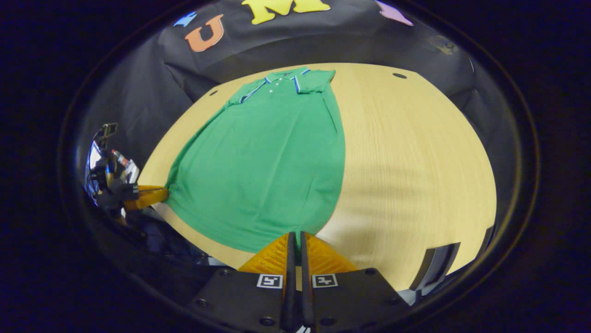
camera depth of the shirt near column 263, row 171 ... 208 mm.
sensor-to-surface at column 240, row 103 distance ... 367 mm.
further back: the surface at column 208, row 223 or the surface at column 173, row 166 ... The surface at column 173, row 166.
